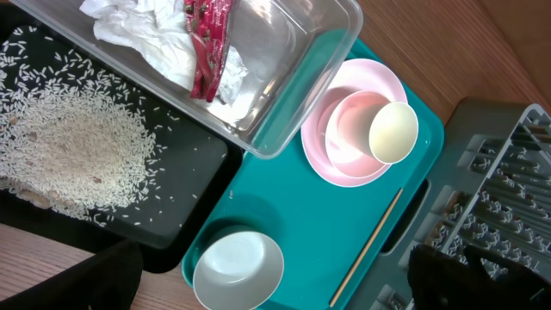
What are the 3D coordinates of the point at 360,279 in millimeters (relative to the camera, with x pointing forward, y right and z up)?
(488, 147, -217)

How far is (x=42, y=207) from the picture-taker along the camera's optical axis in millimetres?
308

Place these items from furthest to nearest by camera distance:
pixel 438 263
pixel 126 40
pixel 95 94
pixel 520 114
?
1. pixel 520 114
2. pixel 95 94
3. pixel 126 40
4. pixel 438 263

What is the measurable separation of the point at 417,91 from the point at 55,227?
1.778ft

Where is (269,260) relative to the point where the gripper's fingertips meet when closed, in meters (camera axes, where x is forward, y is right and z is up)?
(0.300, -0.010, -0.114)

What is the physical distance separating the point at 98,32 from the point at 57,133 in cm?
12.1

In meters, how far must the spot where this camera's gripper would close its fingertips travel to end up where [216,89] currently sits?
0.23

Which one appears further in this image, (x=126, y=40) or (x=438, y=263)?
(x=126, y=40)

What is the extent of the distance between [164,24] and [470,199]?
1.555 ft

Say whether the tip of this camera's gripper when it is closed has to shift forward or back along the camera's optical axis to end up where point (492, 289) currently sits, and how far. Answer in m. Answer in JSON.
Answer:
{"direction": "back", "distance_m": 0.032}

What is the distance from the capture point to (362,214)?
0.47 meters

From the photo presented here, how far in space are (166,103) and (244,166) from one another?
0.13 meters

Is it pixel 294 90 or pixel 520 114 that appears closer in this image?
pixel 294 90

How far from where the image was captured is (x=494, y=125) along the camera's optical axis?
0.44 m

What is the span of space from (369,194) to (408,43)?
0.25 meters

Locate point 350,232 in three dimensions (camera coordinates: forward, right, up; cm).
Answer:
(47.3, 12.6, -12.9)

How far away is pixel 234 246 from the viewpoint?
391mm

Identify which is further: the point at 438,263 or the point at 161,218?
the point at 161,218

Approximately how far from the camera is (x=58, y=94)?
0.29 meters

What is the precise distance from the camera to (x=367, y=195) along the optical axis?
468 mm

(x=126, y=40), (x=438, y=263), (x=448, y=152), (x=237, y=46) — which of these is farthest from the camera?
(x=448, y=152)

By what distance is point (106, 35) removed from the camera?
0.26m

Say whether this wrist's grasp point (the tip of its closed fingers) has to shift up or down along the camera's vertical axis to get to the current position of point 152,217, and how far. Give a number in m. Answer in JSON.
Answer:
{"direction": "down", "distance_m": 0.044}

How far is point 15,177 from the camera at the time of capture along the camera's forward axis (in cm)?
29.4

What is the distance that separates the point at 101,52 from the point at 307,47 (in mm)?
235

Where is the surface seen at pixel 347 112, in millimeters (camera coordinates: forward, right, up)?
(367, 93, 57)

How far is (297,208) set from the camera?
16.76 inches
